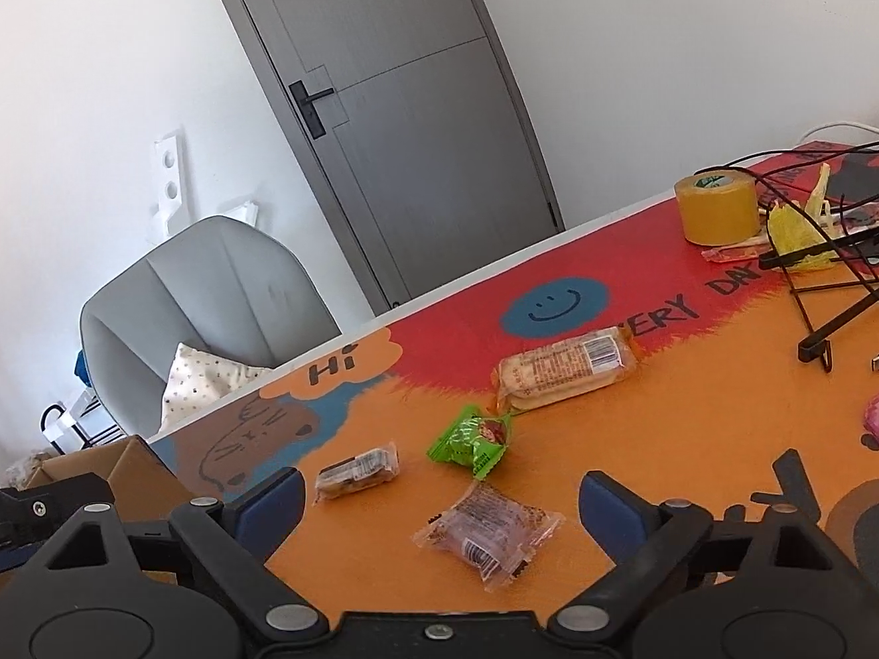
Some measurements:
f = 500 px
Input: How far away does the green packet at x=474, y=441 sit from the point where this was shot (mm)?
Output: Approx. 274 mm.
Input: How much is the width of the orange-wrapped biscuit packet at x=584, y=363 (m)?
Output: Approx. 0.04 m.
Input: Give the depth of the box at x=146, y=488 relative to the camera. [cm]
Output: Approx. 27 cm.
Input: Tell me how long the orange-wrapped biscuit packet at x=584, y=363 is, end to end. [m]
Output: Approx. 0.09 m.
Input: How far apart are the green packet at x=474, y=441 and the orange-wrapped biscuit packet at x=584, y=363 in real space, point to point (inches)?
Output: Approx. 3 in.
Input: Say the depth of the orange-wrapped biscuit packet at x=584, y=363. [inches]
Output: Approx. 12 in.
